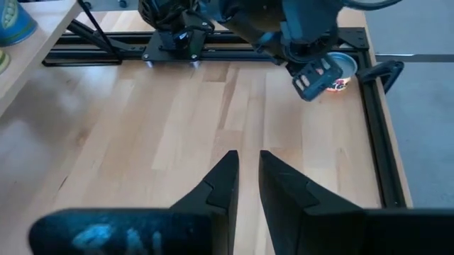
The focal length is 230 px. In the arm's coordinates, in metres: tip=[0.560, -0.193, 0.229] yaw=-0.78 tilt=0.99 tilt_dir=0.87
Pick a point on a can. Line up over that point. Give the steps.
Can: at (18, 25)
Going straight down, the gripper lands at: (256, 242)
Gap right in the image ≈ -0.329 m
Gap up in the image ≈ 0.266 m
Image right, in the arm's axes = (cos(yaw), sin(yaw)) = (cos(-0.78), sin(-0.78)) = (0.711, -0.703)
Image up, in the arm's axes = (-sin(yaw), cos(yaw)) = (0.703, 0.711)
Move = gap right × image right + gap up × image up = -0.329 × (0.711, -0.703) + 0.266 × (0.703, 0.711) = (-0.047, 0.420) m
Goal = tip + move = (0.560, -0.193) + (-0.047, 0.420) = (0.513, 0.227) m
Length of the move = √((-0.047)² + 0.420²) = 0.423 m
Lined up to begin with (within 0.02 m)? 0.423 ≥ 0.02, so no
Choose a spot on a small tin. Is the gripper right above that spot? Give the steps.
Small tin: at (344, 60)
Going straight down, the gripper lands at: (256, 242)
Gap right in the image ≈ 0.173 m
Gap up in the image ≈ 0.276 m
Image right, in the arm's axes = (cos(yaw), sin(yaw)) = (cos(-0.78), sin(-0.78)) = (0.711, -0.703)
Image up, in the arm's axes = (-sin(yaw), cos(yaw)) = (0.703, 0.711)
Move = gap right × image right + gap up × image up = 0.173 × (0.711, -0.703) + 0.276 × (0.703, 0.711) = (0.317, 0.075) m
Goal = tip + move = (0.560, -0.193) + (0.317, 0.075) = (0.877, -0.118) m
Length of the move = √(0.317² + 0.075²) = 0.326 m
Lined up (within 0.02 m)? 0.326 ≥ 0.02, so no
